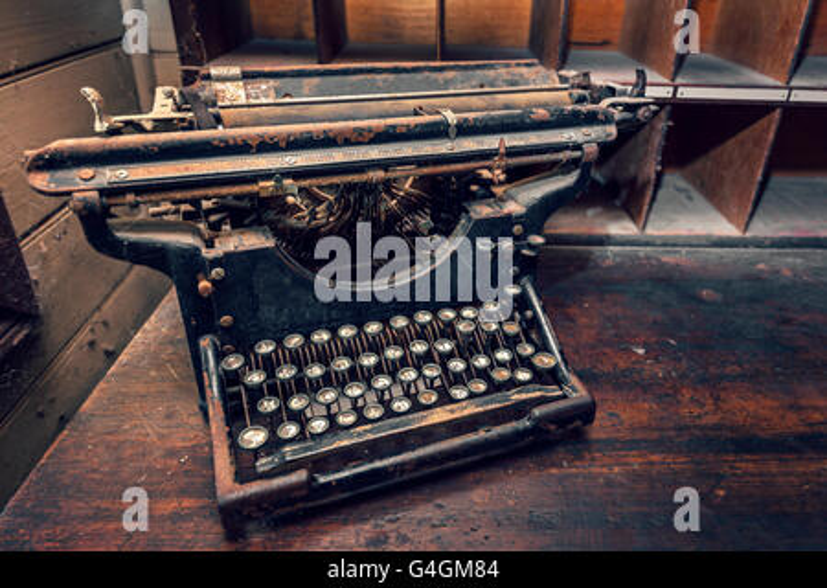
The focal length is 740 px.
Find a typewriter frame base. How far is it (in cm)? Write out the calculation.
Position in the image: (388, 465)
Opposite edges: (215, 476), (594, 414)
Apparent size = sqrt((594 - 215)**2 + (476 - 414)**2) = 384 px
Real size ~ 26.3 cm
Depth = focal length * real size / apparent size = 740 * 26.3 / 384 = 50.7 cm
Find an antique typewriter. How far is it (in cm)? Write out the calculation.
Position in the image: (353, 182)
Opposite edges: (33, 182), (530, 282)
Apparent size = sqrt((530 - 33)**2 + (282 - 182)**2) = 507 px
Real size ~ 37.9 cm
Depth = focal length * real size / apparent size = 740 * 37.9 / 507 = 55.3 cm
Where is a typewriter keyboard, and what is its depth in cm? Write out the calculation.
Position in the image: (375, 372)
Opposite edges: (225, 405), (541, 342)
Apparent size = sqrt((541 - 225)**2 + (405 - 342)**2) = 322 px
Real size ~ 24.8 cm
Depth = focal length * real size / apparent size = 740 * 24.8 / 322 = 57.0 cm
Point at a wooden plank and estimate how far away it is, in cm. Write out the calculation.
Position in the image: (723, 155)
Opposite edges: (706, 107), (745, 228)
Apparent size = sqrt((745 - 706)**2 + (228 - 107)**2) = 127 px
Real size ~ 14.2 cm
Depth = focal length * real size / apparent size = 740 * 14.2 / 127 = 82.7 cm
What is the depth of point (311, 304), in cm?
55.7
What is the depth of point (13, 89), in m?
0.615
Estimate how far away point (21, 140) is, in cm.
62.5
